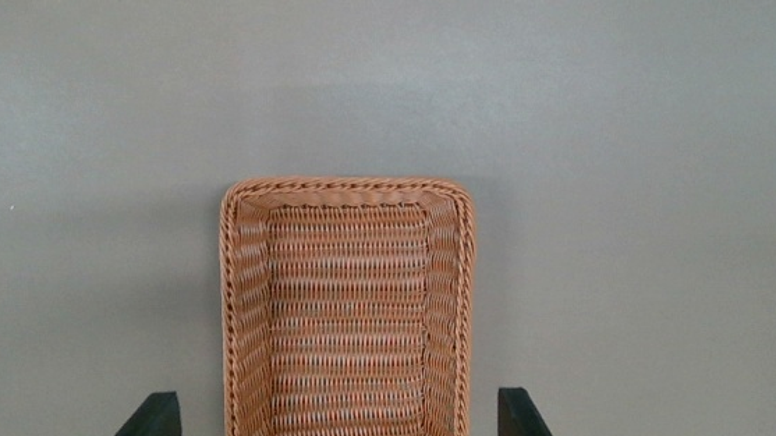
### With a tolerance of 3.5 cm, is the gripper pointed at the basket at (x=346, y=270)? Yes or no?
No

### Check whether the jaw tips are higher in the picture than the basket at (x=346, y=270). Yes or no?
No

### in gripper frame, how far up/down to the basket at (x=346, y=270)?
Down 5.9 cm

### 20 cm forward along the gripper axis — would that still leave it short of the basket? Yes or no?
Yes

